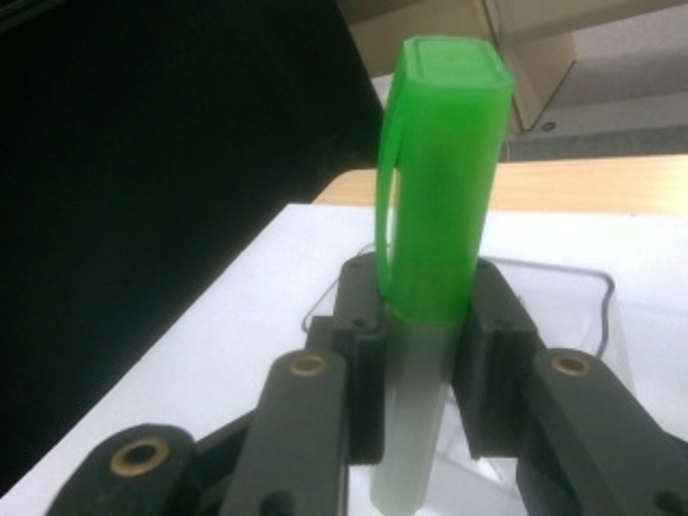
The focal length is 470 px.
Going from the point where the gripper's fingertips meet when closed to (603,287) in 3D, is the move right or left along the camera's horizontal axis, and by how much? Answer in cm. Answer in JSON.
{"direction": "right", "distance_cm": 7.9}

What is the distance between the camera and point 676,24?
1.837m

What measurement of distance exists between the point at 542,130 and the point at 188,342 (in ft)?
5.467

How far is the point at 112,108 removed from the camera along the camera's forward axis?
3.529 feet

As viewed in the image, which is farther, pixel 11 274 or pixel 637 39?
pixel 637 39

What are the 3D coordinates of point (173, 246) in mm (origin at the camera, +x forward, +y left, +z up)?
(1161, 412, 29)

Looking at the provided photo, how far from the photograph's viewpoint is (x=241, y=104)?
1268 mm

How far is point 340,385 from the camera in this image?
6.6 centimetres

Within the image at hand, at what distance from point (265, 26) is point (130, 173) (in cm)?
54.7

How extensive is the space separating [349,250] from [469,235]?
0.379 meters

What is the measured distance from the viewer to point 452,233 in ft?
0.241

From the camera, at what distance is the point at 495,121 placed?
0.211 ft

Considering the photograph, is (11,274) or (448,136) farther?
(11,274)

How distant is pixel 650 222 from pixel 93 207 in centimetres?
106.8

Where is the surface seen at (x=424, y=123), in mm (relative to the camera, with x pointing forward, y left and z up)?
(65, -11, 19)

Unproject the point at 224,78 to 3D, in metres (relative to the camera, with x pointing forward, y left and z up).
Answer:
(1.231, 0.307, 0.466)

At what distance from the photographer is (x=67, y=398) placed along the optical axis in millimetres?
1052

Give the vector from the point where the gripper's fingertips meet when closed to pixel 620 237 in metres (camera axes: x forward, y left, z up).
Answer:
(0.191, -0.170, 0.020)

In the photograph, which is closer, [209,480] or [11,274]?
[209,480]

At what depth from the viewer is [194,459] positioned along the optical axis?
0.060 metres

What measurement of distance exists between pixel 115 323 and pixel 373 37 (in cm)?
148.1

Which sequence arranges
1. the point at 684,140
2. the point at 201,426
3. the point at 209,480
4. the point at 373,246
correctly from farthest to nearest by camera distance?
the point at 684,140, the point at 373,246, the point at 201,426, the point at 209,480

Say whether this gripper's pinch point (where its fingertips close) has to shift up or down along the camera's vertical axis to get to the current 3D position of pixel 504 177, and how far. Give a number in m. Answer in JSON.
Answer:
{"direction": "up", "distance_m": 0.087}

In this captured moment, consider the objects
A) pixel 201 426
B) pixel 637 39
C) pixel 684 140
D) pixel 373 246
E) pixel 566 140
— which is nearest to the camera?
pixel 201 426

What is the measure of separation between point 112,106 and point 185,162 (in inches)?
7.60

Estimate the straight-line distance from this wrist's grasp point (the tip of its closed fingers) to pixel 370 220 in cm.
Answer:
36.4

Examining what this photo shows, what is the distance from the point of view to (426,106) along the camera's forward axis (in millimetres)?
64
